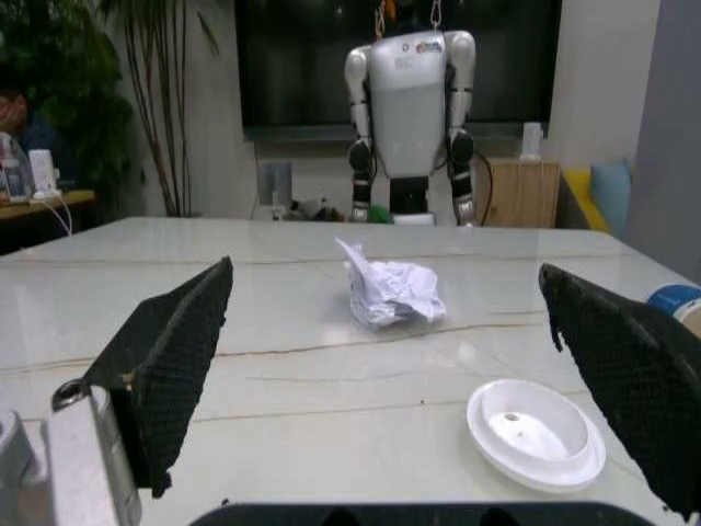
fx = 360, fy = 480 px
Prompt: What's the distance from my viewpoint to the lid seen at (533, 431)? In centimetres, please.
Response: 28.2 centimeters

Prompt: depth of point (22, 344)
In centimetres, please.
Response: 41.8 centimeters

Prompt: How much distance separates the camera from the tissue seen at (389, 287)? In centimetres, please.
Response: 45.1 centimeters

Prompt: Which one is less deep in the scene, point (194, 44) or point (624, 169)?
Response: Point (624, 169)

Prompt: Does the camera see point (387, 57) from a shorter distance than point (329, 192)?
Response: Yes

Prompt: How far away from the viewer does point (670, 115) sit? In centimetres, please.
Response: 123.9 centimeters

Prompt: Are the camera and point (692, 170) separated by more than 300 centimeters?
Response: No

